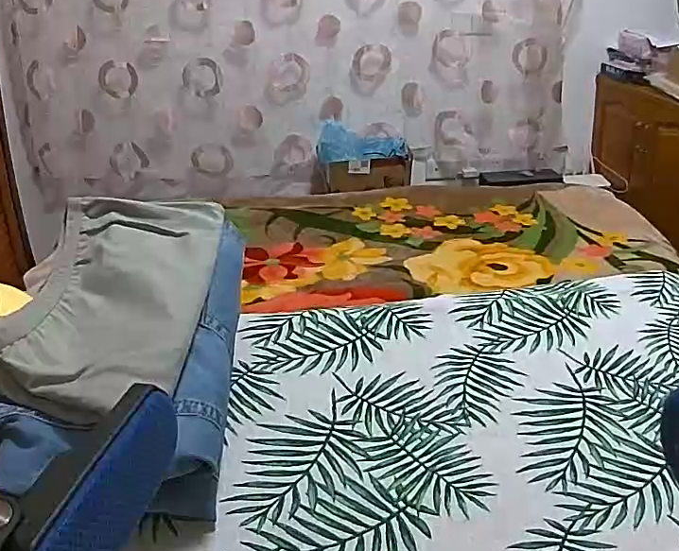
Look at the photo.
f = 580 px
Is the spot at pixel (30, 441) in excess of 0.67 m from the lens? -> Nope.
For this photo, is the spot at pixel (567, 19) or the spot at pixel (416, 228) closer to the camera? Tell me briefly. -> The spot at pixel (416, 228) is in front.
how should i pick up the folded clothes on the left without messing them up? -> support them from underneath and keep them level
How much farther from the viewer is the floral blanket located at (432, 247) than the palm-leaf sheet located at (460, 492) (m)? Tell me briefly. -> My estimate is 0.93 m.
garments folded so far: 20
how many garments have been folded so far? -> 20 garments have been folded so far.
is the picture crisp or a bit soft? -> it's a bit soft, with fine details looking smudged.
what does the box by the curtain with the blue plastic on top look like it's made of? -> it looks like it's made of cardboard.
